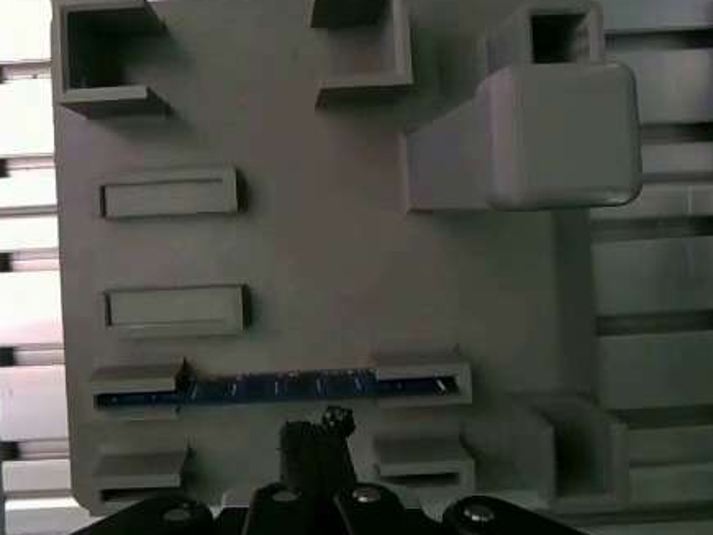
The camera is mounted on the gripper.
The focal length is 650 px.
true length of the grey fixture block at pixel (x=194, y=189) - 5 centimeters
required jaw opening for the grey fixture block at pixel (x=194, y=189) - 2 centimeters
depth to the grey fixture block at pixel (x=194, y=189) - 26 centimeters
